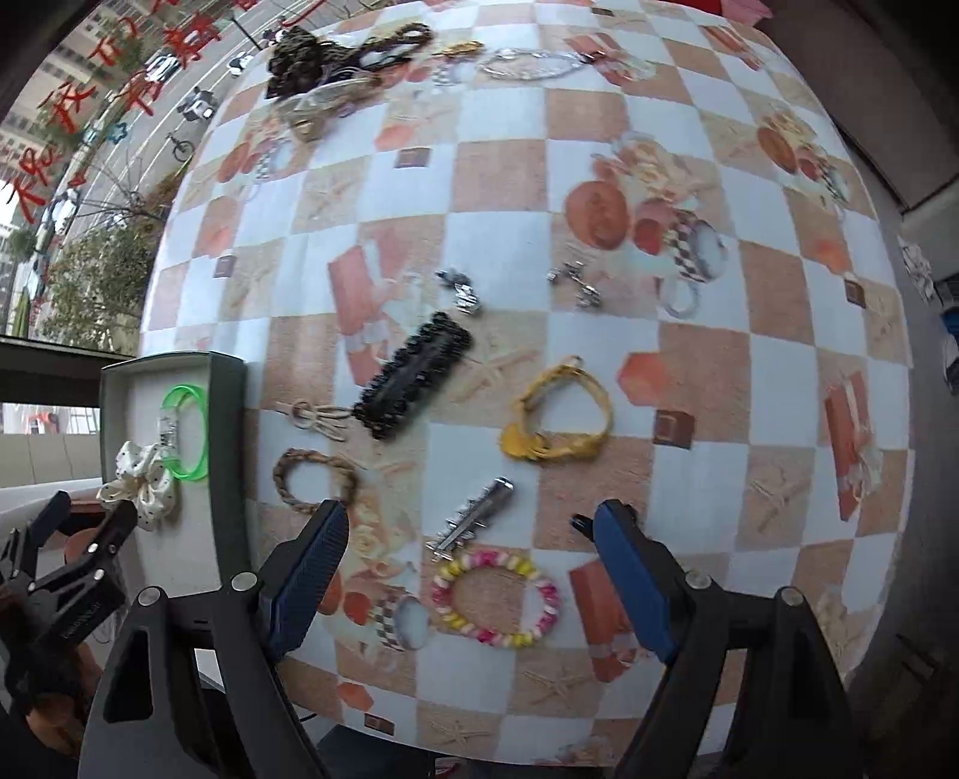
- Quick one: depth of the silver hair clip at (478, 509)? Answer in a sentence.
- The distance between the lens and the silver hair clip at (478, 509) is 19.6 centimeters.
- Planning a pinch grasp on the black beaded hair clip at (421, 364): how wide is it? Answer in a sentence.
- The breadth of the black beaded hair clip at (421, 364) is about 2.8 centimeters.
- If you measured the black beaded hair clip at (421, 364) with a tape, what would you get along its longest side? Answer in a sentence.
- End to end, the black beaded hair clip at (421, 364) spans about 7.9 centimeters.
- Based on this photo, what's the distance between the black beaded hair clip at (421, 364) and the silver hair clip at (478, 509)? Answer in a sentence.
- The 3D distance between the black beaded hair clip at (421, 364) and the silver hair clip at (478, 509) comes to 8.7 centimeters.
